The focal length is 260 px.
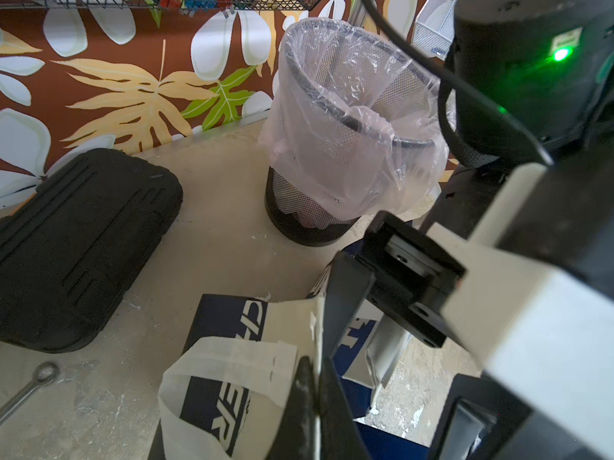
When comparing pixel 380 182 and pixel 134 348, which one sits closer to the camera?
pixel 380 182

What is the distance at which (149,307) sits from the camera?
1.187 feet

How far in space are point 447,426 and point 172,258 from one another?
1.289 feet

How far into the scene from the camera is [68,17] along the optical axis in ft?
1.031

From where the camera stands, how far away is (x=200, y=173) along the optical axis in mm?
500

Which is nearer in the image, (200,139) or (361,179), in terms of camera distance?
(361,179)

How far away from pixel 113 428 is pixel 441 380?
470 mm

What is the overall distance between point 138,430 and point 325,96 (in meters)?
0.399

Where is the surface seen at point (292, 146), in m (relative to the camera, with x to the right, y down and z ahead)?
(-0.016, -0.095, 0.311)

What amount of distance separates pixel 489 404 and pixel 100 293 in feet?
1.195

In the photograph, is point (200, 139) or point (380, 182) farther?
point (200, 139)

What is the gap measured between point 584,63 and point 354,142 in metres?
0.192

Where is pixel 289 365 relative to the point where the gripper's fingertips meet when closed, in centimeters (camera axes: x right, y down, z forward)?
(-1.0, 0.1, 0.8)

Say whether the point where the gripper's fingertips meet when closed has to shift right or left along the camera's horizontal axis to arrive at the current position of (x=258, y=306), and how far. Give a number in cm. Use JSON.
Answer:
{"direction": "left", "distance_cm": 2.8}

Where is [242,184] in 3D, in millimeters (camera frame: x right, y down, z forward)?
(-128, -86, 518)

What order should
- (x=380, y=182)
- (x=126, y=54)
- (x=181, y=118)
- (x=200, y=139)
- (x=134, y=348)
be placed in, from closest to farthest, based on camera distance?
(x=380, y=182) → (x=134, y=348) → (x=126, y=54) → (x=181, y=118) → (x=200, y=139)

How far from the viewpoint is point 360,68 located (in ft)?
1.368

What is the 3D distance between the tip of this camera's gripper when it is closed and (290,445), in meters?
0.036

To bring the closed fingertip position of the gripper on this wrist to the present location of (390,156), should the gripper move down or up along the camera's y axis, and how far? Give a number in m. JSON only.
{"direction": "up", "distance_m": 0.122}

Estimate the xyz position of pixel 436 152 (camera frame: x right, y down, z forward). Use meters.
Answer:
(0.150, -0.084, 0.292)

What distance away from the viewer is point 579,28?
7.8cm

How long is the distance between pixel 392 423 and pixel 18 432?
0.440m

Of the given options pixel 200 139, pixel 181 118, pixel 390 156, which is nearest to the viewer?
pixel 390 156

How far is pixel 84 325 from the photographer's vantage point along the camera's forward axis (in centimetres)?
28.7

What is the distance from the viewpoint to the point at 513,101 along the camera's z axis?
0.327 feet

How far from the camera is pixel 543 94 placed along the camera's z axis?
0.304 ft

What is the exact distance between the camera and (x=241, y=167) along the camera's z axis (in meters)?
0.538
